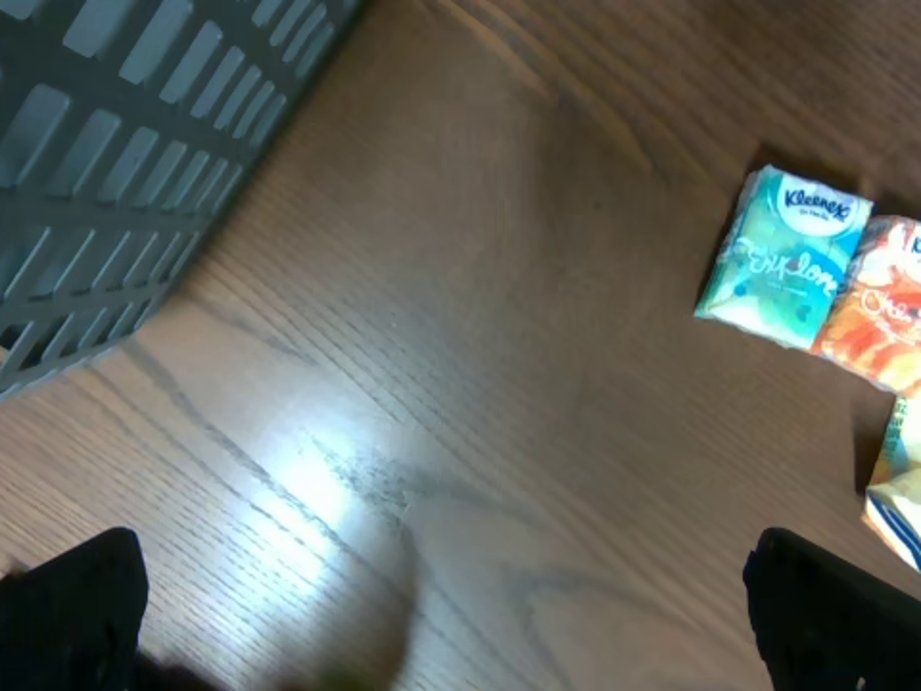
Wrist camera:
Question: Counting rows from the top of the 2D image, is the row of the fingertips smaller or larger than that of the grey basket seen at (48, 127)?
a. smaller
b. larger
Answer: b

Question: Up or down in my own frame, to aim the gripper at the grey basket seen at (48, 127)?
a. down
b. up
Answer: b

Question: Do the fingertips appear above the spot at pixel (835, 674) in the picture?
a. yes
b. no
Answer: a

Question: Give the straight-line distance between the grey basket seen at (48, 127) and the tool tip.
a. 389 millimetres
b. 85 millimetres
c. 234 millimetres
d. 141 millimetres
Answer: d

